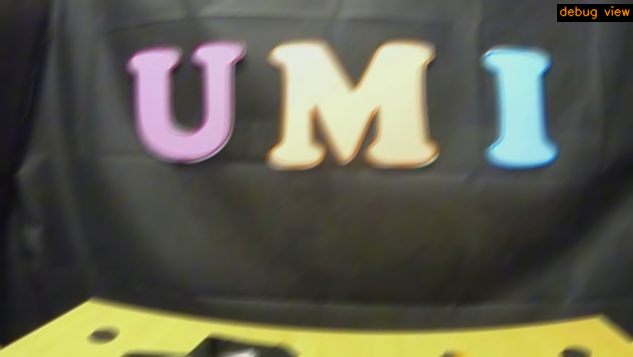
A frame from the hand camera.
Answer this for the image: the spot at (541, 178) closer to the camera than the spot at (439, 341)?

no

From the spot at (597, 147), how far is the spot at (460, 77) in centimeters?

38.9

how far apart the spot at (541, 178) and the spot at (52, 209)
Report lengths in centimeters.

122.3

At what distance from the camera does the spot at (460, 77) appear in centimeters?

84.3

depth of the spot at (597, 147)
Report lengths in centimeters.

80.7

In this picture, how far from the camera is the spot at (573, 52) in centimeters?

80.7

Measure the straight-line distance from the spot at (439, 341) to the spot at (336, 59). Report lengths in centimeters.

68.5

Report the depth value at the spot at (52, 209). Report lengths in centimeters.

91.9

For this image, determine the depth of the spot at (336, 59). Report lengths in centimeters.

87.2

